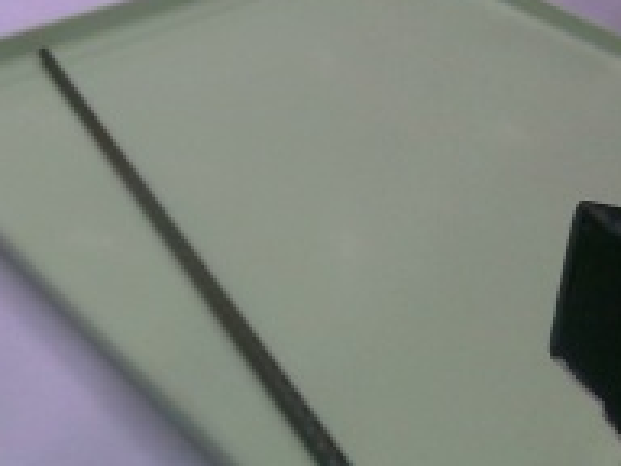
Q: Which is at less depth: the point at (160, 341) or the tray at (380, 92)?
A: the point at (160, 341)
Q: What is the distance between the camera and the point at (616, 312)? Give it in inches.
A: 3.6 inches from the camera.
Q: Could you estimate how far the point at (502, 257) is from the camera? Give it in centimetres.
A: I'd estimate 27.4 centimetres.
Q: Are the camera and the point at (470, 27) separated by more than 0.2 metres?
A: Yes
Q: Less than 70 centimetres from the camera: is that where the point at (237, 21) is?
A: Yes
